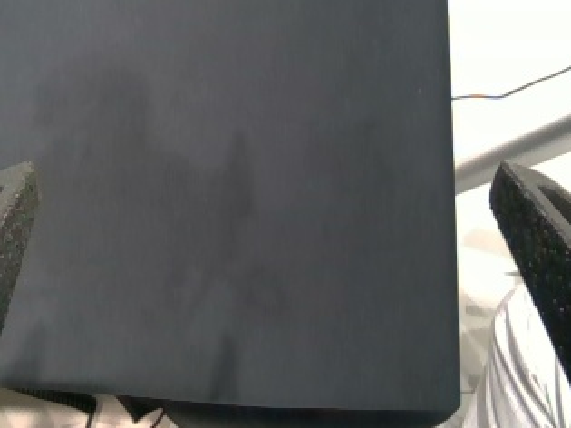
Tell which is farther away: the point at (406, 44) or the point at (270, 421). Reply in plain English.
The point at (406, 44), by depth.
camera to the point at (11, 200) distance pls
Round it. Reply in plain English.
10 cm, roughly.
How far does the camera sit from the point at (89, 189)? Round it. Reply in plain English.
The camera is 32 cm from the point at (89, 189).
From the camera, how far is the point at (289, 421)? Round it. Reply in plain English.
Maybe 36 cm.
